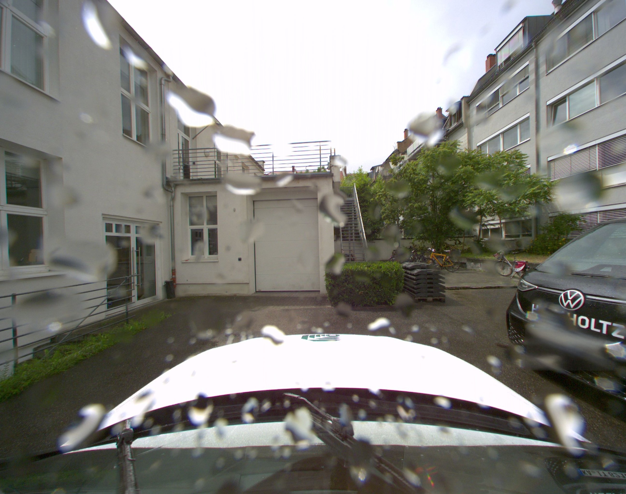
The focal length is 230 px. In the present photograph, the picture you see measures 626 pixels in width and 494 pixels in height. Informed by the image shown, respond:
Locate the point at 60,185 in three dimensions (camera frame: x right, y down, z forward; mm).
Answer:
(-5585, -1283, 5092)

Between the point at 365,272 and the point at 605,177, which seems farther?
the point at 605,177

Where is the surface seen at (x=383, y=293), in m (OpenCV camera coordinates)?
(1.65, 1.17, 5.82)

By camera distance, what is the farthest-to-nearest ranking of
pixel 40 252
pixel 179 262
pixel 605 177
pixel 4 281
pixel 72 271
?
pixel 605 177
pixel 179 262
pixel 40 252
pixel 72 271
pixel 4 281

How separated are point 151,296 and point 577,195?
19.3 meters

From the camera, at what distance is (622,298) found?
2160 mm

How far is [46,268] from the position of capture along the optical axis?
4.96 meters

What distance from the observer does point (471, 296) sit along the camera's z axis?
660cm

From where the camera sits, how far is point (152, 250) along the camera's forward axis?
8.16 metres

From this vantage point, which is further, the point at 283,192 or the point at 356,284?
the point at 283,192

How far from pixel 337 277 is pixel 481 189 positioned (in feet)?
34.2

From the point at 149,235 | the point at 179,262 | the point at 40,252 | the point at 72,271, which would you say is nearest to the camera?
the point at 72,271

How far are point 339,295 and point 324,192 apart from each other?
3638 millimetres

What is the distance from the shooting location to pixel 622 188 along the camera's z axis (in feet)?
32.7

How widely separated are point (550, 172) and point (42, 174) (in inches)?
813

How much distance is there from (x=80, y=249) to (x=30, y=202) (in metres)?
2.14

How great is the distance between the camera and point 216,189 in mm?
8138

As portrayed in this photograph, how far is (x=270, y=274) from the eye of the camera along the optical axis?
8.76m

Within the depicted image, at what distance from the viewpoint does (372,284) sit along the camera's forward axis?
19.0 feet

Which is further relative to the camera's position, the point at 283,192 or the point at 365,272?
the point at 283,192

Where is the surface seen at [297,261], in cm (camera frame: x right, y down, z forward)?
(-72, 57, 868)

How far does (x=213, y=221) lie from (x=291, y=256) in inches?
203

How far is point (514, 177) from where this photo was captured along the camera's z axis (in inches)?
447
